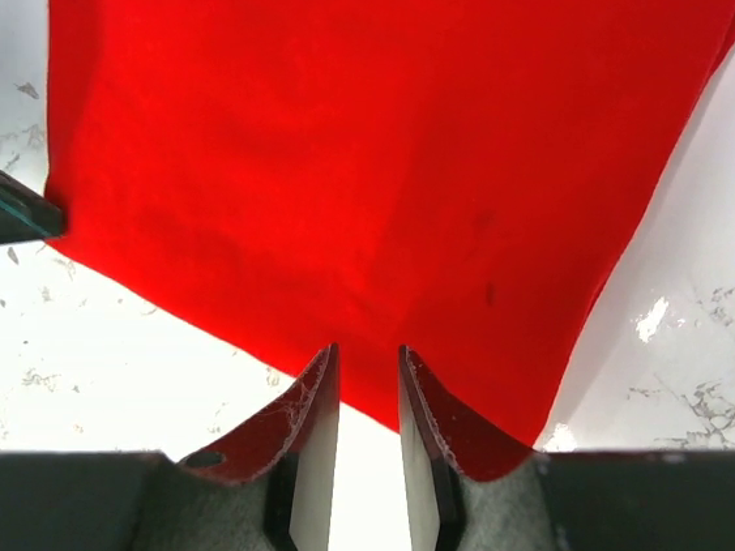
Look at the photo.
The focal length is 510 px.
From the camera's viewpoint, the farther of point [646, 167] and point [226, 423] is point [226, 423].
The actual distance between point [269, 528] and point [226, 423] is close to twenty centimetres.
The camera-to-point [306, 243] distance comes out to nineteen centimetres.
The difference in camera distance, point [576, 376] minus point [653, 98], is three centimetres.
